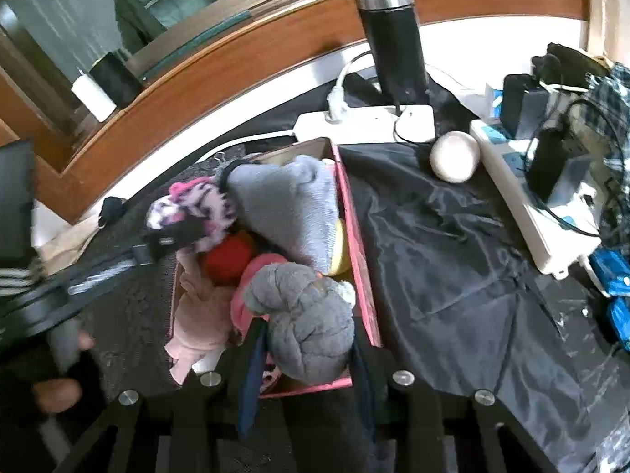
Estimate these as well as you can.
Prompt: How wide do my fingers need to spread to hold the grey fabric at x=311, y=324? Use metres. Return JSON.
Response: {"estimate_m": 0.033}

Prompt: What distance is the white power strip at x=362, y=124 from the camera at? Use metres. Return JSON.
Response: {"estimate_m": 0.315}

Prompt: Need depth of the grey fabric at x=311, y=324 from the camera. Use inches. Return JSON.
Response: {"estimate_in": 4.0}

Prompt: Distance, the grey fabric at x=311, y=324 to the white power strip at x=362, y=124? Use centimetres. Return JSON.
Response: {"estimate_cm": 29.1}

